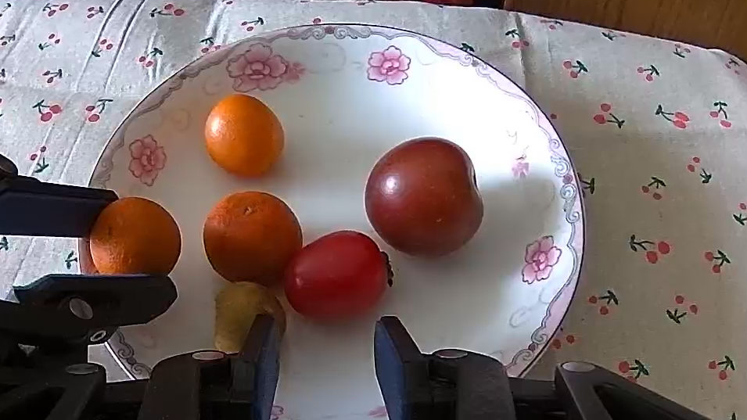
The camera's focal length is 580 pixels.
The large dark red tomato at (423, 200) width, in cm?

3.8 cm.

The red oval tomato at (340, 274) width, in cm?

3.5 cm.

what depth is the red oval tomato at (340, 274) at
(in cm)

18.0 cm.

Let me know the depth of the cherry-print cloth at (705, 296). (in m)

0.192 m.

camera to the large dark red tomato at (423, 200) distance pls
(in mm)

183 mm.

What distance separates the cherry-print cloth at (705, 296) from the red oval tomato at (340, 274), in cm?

14.7 cm.

